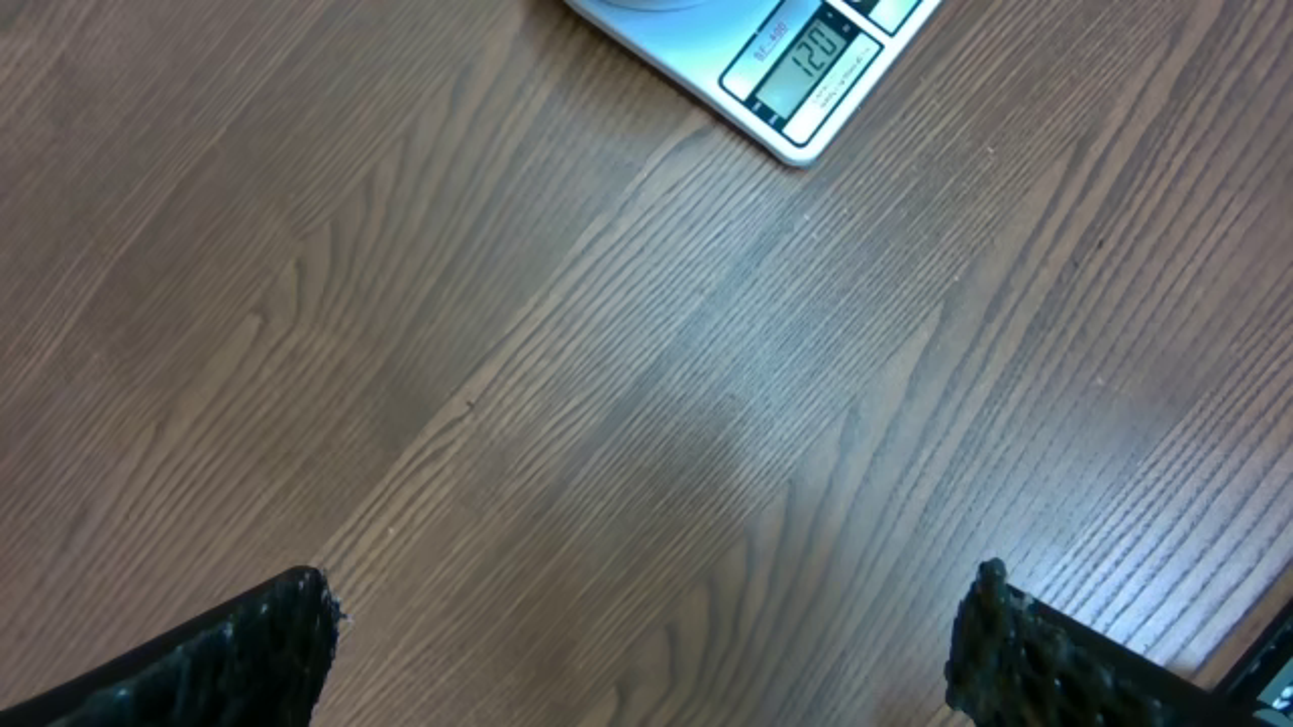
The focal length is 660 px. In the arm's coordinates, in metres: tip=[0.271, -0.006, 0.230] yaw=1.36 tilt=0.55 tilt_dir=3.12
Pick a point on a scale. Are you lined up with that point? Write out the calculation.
Scale: at (782, 61)
Where the gripper would land: (701, 472)
Gap right in the picture ≈ 0.042 m
Gap up in the picture ≈ 0.207 m
Picture right, in the arm's axes = (cos(yaw), sin(yaw)) = (cos(1.36), sin(1.36)) = (0.209, 0.978)
Picture up, in the arm's axes = (-sin(yaw), cos(yaw)) = (-0.978, 0.209)
Move = gap right · picture right + gap up · picture up = 0.042 · (0.209, 0.978) + 0.207 · (-0.978, 0.209) = (-0.194, 0.084) m
Target = tip + move = (0.271, -0.006) + (-0.194, 0.084) = (0.077, 0.078) m
Length of the move = √((-0.194)² + 0.084²) = 0.211 m
Lined up (within 0.02 m)? 0.211 ≥ 0.02, so no
